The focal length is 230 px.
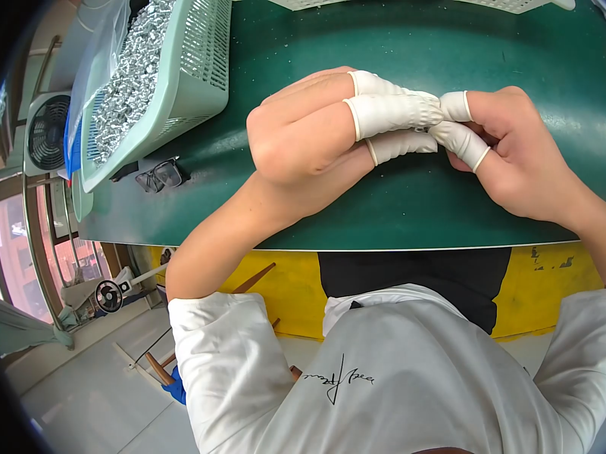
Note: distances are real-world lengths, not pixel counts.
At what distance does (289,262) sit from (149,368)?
1.127 metres

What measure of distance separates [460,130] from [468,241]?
0.373 feet

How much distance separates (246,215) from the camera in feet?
0.602

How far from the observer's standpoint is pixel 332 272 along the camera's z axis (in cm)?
50.4

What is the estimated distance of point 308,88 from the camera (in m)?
0.095

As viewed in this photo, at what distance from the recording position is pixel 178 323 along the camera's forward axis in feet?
0.837

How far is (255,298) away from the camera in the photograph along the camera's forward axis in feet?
1.085

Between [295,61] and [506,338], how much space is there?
5.190 feet

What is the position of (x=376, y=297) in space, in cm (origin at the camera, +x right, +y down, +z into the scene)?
(14.8, 14.6, 44.2)

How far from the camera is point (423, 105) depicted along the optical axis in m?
0.088

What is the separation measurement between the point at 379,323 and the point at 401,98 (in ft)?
1.024

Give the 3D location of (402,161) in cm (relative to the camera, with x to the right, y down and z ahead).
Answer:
(8.4, -5.6, 17.9)

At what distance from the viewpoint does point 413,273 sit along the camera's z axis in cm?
43.0

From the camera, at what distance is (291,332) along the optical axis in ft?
5.061

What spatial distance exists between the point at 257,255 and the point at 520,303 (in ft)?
5.109

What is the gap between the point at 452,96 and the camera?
0.335 feet

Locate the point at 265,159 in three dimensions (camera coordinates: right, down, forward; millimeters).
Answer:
(-17, -30, 99)
